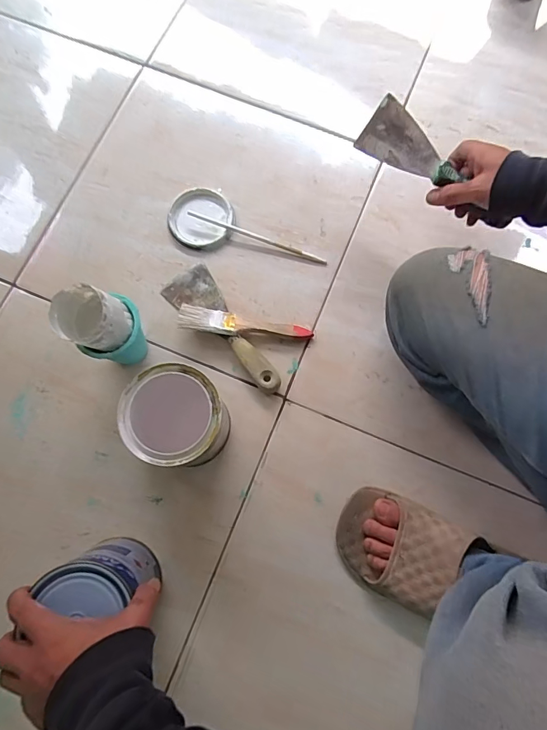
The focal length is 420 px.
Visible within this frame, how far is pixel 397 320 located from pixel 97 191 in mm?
462

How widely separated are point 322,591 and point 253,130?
635 mm

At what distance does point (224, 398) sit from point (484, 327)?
30.8 centimetres

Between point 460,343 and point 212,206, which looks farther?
point 212,206

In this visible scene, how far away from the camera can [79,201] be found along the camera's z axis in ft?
1.961

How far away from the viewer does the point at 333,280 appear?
0.574 m

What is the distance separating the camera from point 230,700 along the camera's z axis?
45.8 cm

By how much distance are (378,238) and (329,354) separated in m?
0.186

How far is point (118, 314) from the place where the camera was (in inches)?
17.95

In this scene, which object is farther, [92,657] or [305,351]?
[305,351]

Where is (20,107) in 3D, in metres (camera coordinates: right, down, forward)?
(-0.387, -0.393, 0.639)

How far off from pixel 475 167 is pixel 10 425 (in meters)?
0.638

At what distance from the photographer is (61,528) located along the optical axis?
1.637 feet

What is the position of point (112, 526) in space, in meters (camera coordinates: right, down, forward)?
(-0.191, 0.191, 0.495)

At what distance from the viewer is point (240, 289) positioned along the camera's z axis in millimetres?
567

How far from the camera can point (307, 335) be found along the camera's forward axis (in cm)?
55.0

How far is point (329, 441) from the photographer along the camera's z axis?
20.85 inches

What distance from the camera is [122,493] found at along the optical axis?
507 mm

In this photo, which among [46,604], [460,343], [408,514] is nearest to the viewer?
[46,604]

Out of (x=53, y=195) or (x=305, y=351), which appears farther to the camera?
(x=53, y=195)

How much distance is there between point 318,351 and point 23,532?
425 millimetres

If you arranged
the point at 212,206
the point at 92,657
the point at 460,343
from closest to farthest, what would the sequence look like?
the point at 92,657, the point at 460,343, the point at 212,206

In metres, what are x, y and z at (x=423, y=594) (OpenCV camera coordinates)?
(0.161, 0.247, 0.449)
